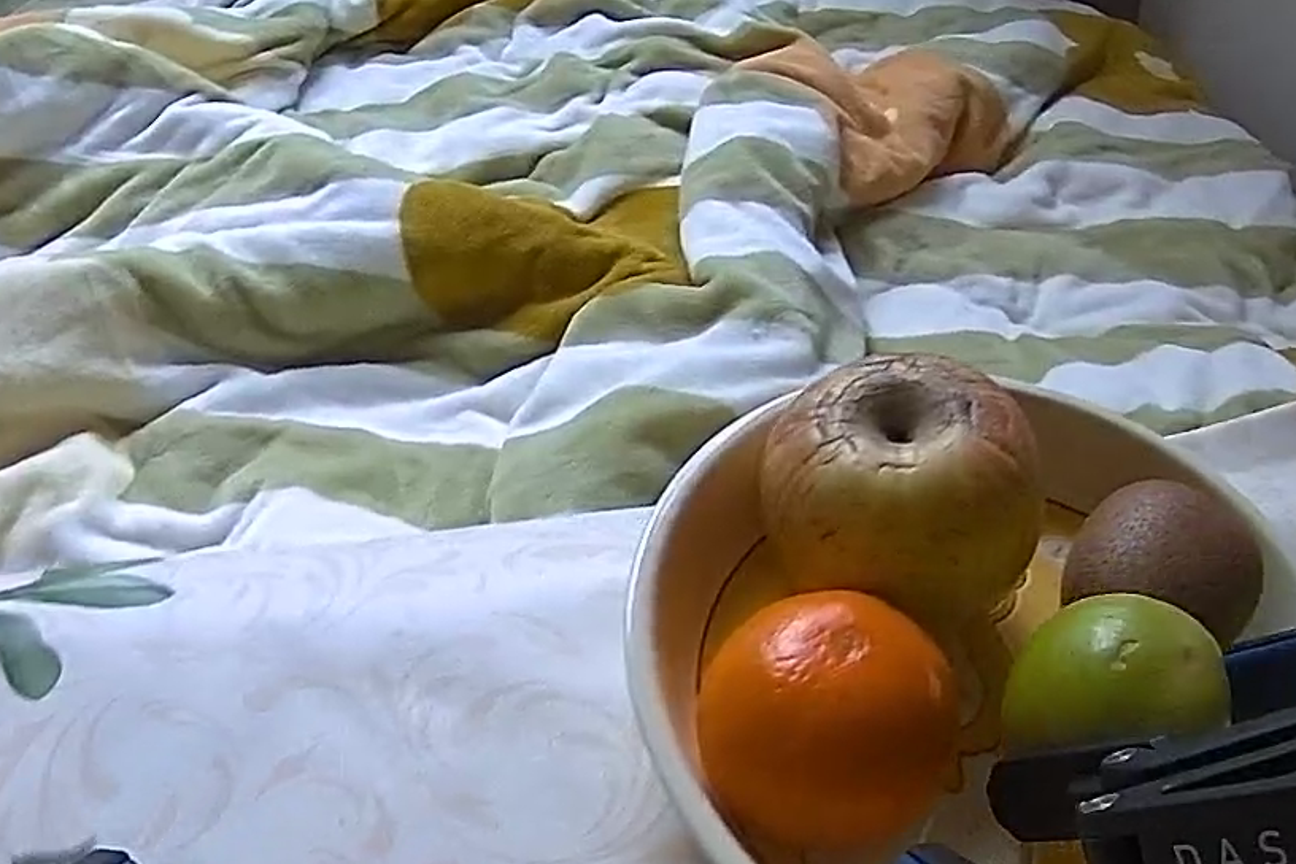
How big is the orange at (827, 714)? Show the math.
Real span ≈ 5.4 cm
Endpoints: (827, 591), (827, 847)
Apparent span = 847 - 591 = 256 px
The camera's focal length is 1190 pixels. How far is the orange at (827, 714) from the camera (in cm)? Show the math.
Depth = focal length * real span / apparent span = 1190 * 5.4 / 256 = 25.1 cm
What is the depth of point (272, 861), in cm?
26.3
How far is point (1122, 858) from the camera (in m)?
0.17
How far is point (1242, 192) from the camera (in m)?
0.78
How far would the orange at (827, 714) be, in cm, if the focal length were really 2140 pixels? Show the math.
Depth = focal length * real span / apparent span = 2140 * 5.4 / 256 = 45.1 cm
